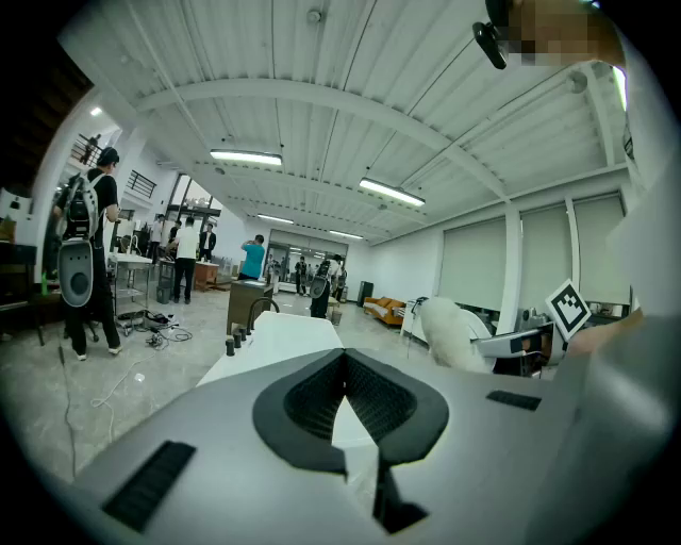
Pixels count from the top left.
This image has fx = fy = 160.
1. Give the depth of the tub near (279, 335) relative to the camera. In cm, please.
That's 113.9 cm.
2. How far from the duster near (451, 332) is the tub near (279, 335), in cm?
Roughly 120.9 cm.
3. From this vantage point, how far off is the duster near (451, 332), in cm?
20.3 cm.
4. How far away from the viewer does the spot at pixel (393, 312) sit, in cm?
It's roughly 368.0 cm from the lens.
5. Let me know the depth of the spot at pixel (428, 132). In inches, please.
I'd say 51.5 in.
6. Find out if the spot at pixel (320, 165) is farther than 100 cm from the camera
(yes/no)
Yes.
